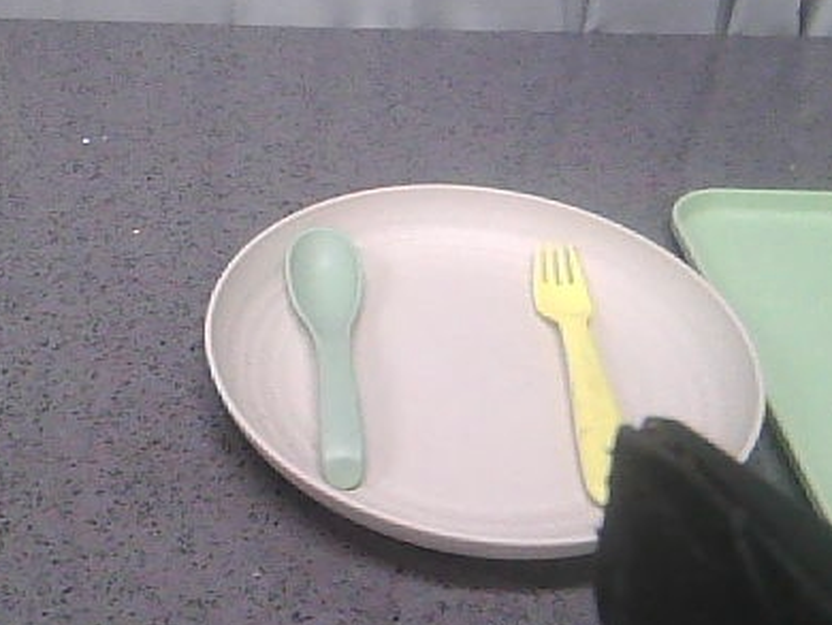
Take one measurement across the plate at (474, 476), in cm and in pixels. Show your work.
Physical size ≈ 21.7 cm
Opposite edges: (205, 325), (760, 418)
Apparent size = sqrt((760 - 205)^2 + (418 - 325)^2) = 563 px
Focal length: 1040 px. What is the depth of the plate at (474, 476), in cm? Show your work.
Distance = focal length * physical size / apparent size = 1040 * 21.7 / 563 = 40.1 cm
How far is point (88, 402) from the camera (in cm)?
43.3
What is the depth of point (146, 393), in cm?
44.0
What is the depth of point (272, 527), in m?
0.382
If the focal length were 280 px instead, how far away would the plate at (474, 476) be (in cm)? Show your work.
Distance = focal length * physical size / apparent size = 280 * 21.7 / 563 = 10.8 cm
